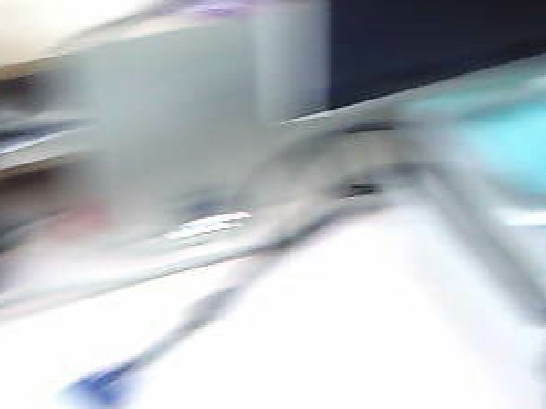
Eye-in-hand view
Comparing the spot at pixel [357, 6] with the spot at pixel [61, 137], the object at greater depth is the spot at pixel [61, 137].
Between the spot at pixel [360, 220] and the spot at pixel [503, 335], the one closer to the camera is the spot at pixel [503, 335].
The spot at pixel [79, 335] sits 56 centimeters from the camera.
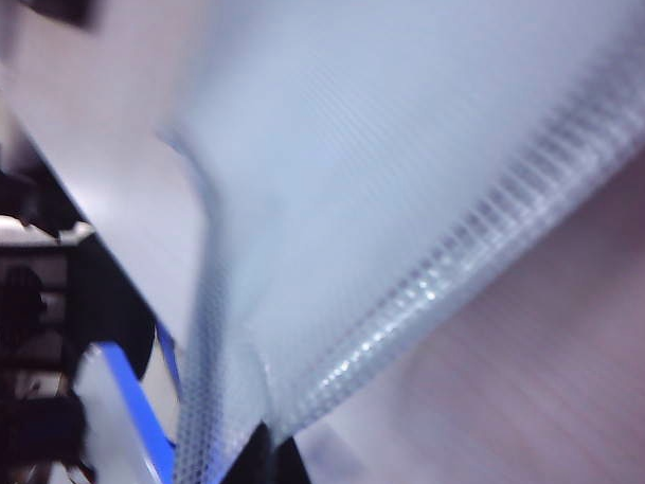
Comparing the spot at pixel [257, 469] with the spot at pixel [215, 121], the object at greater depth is the spot at pixel [215, 121].
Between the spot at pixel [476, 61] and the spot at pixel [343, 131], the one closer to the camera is the spot at pixel [476, 61].
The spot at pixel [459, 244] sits 17 centimeters from the camera.
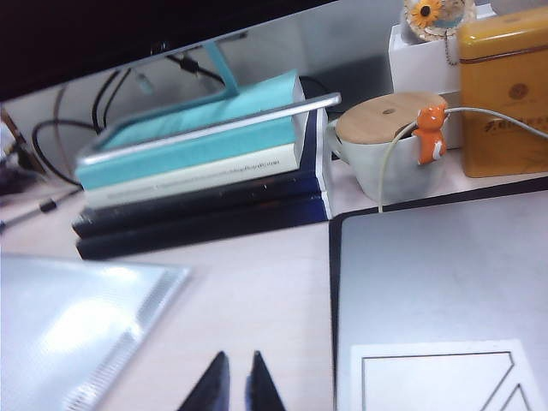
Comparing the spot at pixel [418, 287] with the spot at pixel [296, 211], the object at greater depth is the spot at pixel [296, 211].
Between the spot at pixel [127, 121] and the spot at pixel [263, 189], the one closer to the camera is the spot at pixel [263, 189].
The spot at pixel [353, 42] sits 57 centimeters from the camera.
